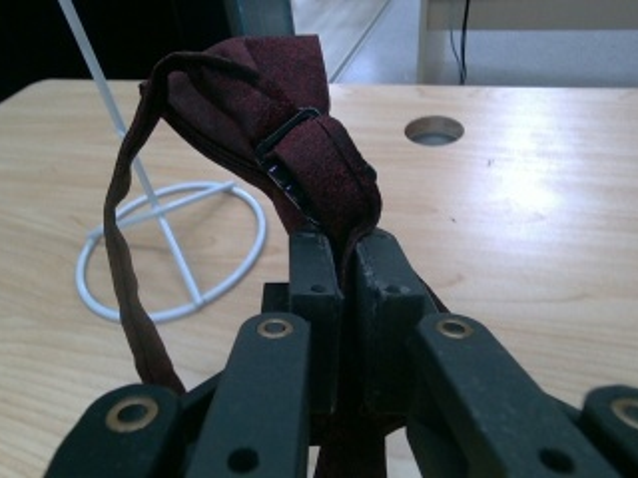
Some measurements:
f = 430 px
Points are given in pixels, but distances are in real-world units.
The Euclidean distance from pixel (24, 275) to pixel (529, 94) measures 442 millimetres.
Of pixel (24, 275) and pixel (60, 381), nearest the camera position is pixel (60, 381).
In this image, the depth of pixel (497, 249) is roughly 270 millimetres.
